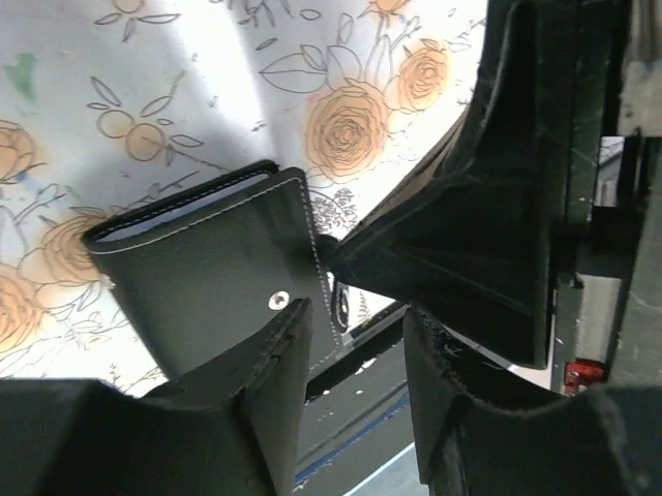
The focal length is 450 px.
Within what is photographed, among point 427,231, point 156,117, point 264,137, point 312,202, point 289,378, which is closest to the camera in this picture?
point 289,378

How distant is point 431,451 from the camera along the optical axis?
87mm

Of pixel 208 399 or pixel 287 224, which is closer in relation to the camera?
pixel 208 399

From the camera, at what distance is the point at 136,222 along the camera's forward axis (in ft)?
0.512

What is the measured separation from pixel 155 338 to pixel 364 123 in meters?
0.118

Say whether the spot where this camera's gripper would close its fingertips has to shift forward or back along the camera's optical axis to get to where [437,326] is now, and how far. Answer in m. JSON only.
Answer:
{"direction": "back", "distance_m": 0.033}

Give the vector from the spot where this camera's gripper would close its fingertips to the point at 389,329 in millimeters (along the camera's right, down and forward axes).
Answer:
(27, 29, 118)

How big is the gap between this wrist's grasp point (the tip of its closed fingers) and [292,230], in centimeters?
4.6

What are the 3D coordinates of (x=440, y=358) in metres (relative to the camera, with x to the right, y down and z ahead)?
(0.023, 0.023, 0.091)

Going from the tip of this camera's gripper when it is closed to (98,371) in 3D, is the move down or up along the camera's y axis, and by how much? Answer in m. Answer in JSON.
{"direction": "down", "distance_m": 0.029}

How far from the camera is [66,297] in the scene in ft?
0.537

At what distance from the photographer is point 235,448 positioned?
0.062m

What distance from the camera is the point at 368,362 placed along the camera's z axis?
270 millimetres

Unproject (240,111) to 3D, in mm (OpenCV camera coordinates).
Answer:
(-32, -49, 160)

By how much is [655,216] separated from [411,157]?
5.93 inches

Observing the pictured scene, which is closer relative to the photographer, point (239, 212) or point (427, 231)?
point (427, 231)

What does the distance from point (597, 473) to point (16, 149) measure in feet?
0.521

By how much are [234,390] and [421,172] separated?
7.8 cm

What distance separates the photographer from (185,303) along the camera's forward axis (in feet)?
0.544

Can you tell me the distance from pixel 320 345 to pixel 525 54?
0.561 feet

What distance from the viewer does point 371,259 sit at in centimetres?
14.6

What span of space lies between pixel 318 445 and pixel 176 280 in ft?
0.586

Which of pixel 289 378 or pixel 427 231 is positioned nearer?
pixel 289 378

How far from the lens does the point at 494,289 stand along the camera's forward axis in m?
0.115

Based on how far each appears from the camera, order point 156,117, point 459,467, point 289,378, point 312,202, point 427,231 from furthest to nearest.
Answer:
point 312,202 > point 156,117 > point 427,231 > point 289,378 > point 459,467

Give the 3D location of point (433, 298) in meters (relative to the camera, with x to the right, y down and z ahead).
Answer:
(0.034, 0.016, 0.143)

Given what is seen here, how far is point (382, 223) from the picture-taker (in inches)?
5.19
